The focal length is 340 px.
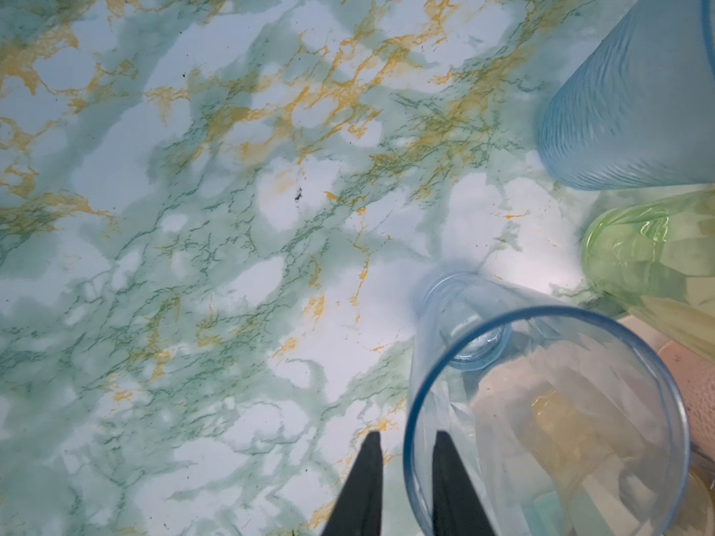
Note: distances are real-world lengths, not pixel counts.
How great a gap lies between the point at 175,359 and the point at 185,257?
0.223ft

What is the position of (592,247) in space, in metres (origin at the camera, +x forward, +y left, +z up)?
(0.203, -0.152, 0.012)

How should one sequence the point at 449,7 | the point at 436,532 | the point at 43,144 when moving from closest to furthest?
the point at 436,532 < the point at 449,7 < the point at 43,144

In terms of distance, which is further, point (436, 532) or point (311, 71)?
point (311, 71)

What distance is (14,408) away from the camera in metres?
0.282

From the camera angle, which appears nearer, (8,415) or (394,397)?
(394,397)

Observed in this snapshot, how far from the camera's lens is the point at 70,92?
249 millimetres

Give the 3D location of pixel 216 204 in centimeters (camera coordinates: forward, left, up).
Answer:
(24.5, 9.2, 4.1)

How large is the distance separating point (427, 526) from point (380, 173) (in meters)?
0.182

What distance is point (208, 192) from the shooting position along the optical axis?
24.5 centimetres

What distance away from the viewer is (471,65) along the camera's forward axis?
21.1cm

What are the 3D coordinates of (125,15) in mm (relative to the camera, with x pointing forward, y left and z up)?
(237, 147, 152)

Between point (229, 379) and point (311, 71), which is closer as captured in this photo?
point (311, 71)

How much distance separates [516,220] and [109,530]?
35.5 centimetres

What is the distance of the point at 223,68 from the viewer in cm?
23.3

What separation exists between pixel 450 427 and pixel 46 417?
0.281 meters

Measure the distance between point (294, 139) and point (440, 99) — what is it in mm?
99

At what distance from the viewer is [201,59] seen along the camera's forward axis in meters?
0.234

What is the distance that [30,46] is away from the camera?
248 millimetres

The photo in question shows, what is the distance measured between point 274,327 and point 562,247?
204 mm

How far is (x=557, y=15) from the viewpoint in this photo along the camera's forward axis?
0.200 meters

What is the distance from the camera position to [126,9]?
23.7 cm

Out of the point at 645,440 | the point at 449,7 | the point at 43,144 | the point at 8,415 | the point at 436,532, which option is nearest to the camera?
the point at 436,532
